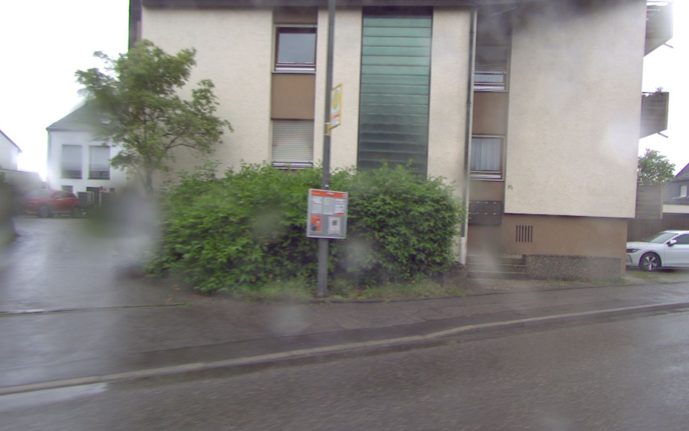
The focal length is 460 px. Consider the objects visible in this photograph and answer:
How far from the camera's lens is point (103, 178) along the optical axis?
3355cm

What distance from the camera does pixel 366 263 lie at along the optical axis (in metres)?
9.41

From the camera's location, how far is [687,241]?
52.3 ft

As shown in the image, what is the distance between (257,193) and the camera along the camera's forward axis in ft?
29.9

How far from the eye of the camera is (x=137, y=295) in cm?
815

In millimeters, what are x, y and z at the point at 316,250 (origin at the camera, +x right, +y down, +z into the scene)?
(-534, 638, 8740)

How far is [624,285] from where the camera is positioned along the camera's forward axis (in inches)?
442

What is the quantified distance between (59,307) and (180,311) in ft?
7.28

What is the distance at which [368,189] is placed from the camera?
31.9 feet

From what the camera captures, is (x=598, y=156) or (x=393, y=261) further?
(x=598, y=156)

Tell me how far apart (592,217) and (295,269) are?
10082 millimetres

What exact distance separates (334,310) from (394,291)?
4.18 ft

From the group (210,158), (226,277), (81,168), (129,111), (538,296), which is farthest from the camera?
(81,168)

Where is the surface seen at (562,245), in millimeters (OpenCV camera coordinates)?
(6828, 916, 14121)

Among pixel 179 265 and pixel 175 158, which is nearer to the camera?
pixel 179 265

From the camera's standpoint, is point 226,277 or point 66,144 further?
point 66,144

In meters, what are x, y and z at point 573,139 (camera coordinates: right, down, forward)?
(7.05, -2.25, 13.98)

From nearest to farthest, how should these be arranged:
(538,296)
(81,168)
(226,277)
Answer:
1. (226,277)
2. (538,296)
3. (81,168)

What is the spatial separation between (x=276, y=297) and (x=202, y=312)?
1481 mm

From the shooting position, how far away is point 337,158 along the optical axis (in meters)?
13.2

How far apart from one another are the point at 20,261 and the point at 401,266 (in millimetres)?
8796

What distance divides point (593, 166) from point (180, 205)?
470 inches

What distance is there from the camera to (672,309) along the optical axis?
906 centimetres
